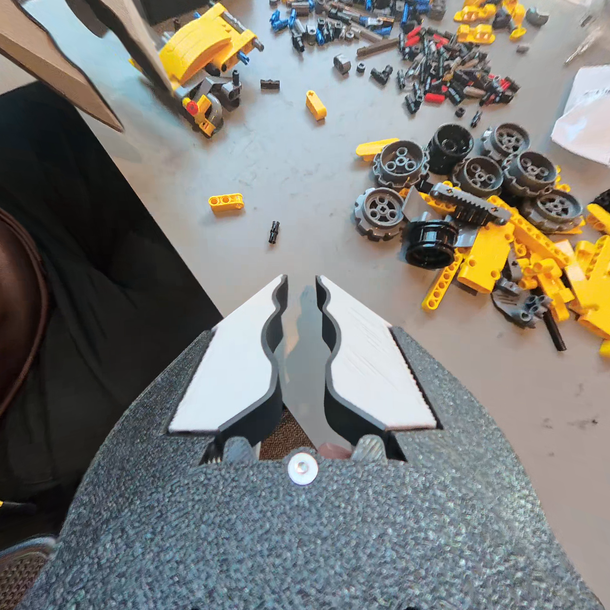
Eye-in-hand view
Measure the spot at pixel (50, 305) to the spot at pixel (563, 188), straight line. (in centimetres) 47.1 cm
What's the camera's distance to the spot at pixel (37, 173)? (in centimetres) 30.3 cm
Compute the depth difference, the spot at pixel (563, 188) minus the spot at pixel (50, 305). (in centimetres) -4.9 cm
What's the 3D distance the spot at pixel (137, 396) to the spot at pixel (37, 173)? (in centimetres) 29.8 cm
